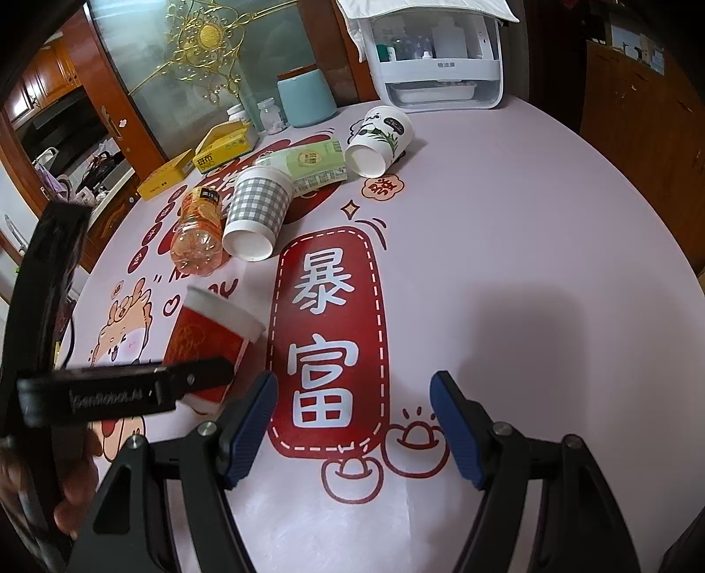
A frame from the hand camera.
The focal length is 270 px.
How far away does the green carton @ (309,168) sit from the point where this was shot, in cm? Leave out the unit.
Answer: 27.2
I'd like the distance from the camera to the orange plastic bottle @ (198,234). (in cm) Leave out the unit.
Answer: 24.0
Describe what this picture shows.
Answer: A gripper with two dark jaws reaches over a pale table printed with red and white Chinese characters, with paper cups, a bottle, yellow boxes, a blue jar and a white storage unit around it.
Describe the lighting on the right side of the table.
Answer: The light is soft, with a broad, blurry shadow falling across the right side of the table.
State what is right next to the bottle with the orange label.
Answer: A grey and white checked paper cup is right next to the bottle.
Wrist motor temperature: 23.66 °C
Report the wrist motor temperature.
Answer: The wrist motor temperature is 23.66 °C.
